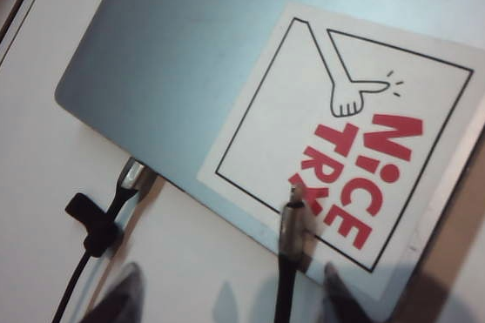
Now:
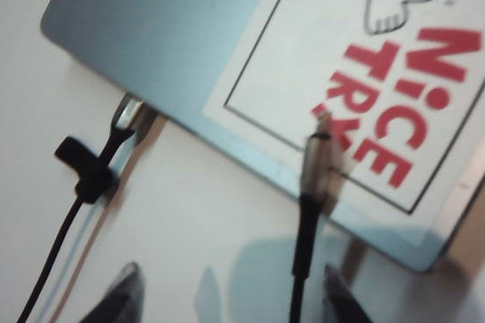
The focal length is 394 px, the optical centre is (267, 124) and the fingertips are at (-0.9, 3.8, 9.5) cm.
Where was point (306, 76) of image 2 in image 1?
[283, 149]
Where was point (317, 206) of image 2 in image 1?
[294, 265]
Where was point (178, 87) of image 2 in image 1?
[176, 154]
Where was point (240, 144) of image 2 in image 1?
[230, 207]
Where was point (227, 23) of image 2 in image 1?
[217, 101]
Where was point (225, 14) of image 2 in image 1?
[215, 94]
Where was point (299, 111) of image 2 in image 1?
[279, 179]
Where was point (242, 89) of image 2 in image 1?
[230, 159]
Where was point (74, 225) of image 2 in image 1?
[82, 277]
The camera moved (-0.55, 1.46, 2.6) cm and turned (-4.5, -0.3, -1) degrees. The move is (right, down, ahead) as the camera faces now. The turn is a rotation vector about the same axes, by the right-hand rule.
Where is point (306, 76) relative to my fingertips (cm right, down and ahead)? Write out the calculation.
Match in image 1: (283, 149)
Lens distortion: small
With the camera's turn undone = (283, 149) rotated by (4.5, 0.3, 1) degrees = (285, 118)
Disparity in y = 118 - 76 = 42 px
Pixels from centre = 118 - 124 = -6 px
Depth = (focal length · move down - pixels from centre · move ahead) / disparity = (394 · 1.46 - (-6) · 2.6) / 42 = (575.24 - (-15.6)) / 42 = 590.84 / 42 = 14.1 cm
Right of the camera = (x - centre x) · depth / focal length = (306 - 267) · 14.1 / 394 = 1.4 cm
Down from the camera = (y - centre y) · depth / focal length = (76 - 124) · 14.1 / 394 = -1.7 cm
From the fingertips = (right, down, depth) - fingertips = (1.4, -1.7, 14.1) - (-0.9, 3.8, 9.5) = (2.3, -5.5, 4.6) cm
Between the fingers? no
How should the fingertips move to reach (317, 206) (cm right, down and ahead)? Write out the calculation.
Match in image 1: (294, 265)
Lens distortion: small
With the camera's turn undone = (294, 265) rotated by (4.5, 0.3, 1) degrees = (293, 231)
Disparity in y = 231 - 206 = 25 px
Pixels from centre = 231 - 124 = 107 px
Depth = (focal length · move down - pixels from centre · move ahead) / disparity = (394 · 1.46 - 107 · 2.6) / 25 = (575.24 - 278.2) / 25 = 297.04 / 25 = 11.9 cm
Right of the camera = (x - centre x) · depth / focal length = (317 - 267) · 11.9 / 394 = 1.5 cm
Down from the camera = (y - centre y) · depth / focal length = (206 - 124) · 11.9 / 394 = 2.5 cm
From the fingertips = (right, down, depth) - fingertips = (1.5, 2.5, 11.9) - (-0.9, 3.8, 9.5) = (2.4, -1.3, 2.4) cm
Between the fingers? no
